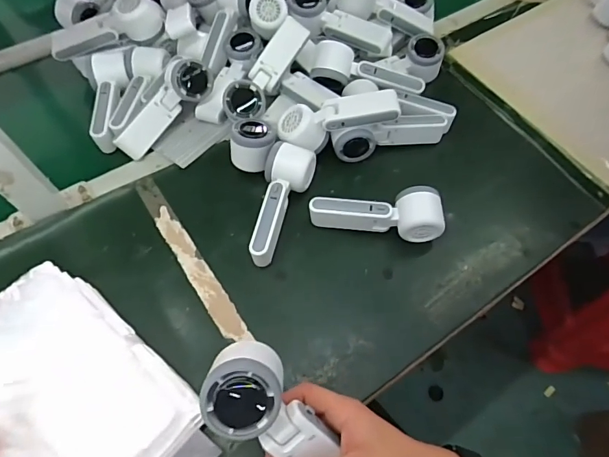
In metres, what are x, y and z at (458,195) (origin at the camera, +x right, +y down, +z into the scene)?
(0.214, -0.046, 0.578)

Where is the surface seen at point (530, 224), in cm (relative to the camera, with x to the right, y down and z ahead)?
(31.6, -0.5, 57.4)

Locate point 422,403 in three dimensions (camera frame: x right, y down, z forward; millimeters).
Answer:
(323, 476, 1144)

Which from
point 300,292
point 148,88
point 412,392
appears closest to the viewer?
point 300,292

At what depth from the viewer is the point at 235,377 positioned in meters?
0.313

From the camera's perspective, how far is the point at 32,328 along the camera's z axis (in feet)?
1.550

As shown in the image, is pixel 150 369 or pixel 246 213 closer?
pixel 150 369

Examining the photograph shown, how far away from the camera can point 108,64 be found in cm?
66.1

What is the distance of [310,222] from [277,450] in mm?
289

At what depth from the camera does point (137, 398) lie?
0.431 metres

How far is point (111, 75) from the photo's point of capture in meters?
0.662

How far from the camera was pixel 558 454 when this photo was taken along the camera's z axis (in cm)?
103.5

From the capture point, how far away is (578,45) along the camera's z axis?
721 mm

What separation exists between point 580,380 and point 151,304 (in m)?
1.133

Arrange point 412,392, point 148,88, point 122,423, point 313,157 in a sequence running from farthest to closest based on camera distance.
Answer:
point 412,392, point 148,88, point 313,157, point 122,423

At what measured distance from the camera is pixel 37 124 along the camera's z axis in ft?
3.658

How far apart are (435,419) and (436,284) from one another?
76.1 cm

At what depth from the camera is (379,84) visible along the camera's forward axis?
61.5cm

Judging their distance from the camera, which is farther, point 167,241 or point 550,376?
point 550,376

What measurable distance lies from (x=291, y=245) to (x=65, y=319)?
0.256 meters

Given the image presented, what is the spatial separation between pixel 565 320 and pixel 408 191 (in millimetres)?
744

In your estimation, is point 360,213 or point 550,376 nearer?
point 360,213

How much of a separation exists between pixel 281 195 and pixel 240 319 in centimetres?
15.5
